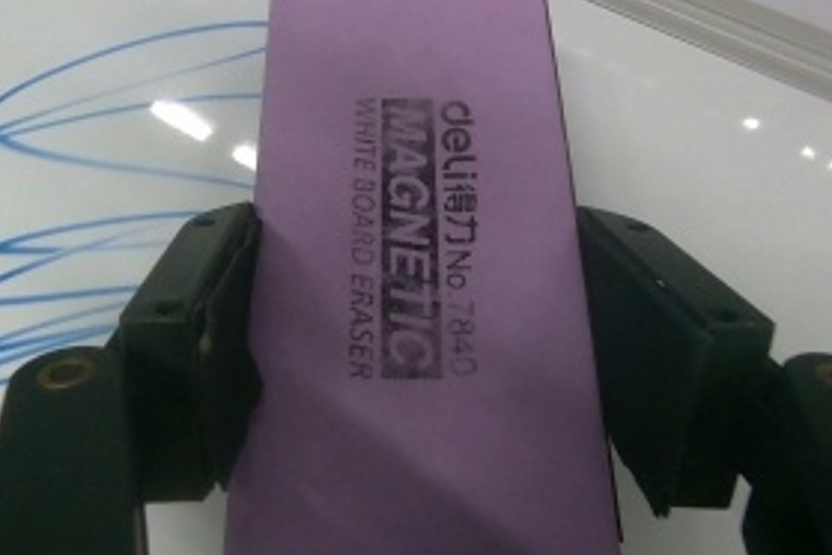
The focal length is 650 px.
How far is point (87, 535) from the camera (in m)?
0.048
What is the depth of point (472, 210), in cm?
8.7
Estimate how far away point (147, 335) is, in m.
0.068
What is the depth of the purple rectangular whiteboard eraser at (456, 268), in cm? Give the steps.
Physical span ≈ 4.2 cm
Endpoints: (257, 268), (580, 268)
Span in the image = 580 - 257 = 323 px
Depth = focal length × physical span / span in the image = 650 × 4.2 / 323 = 8.5 cm
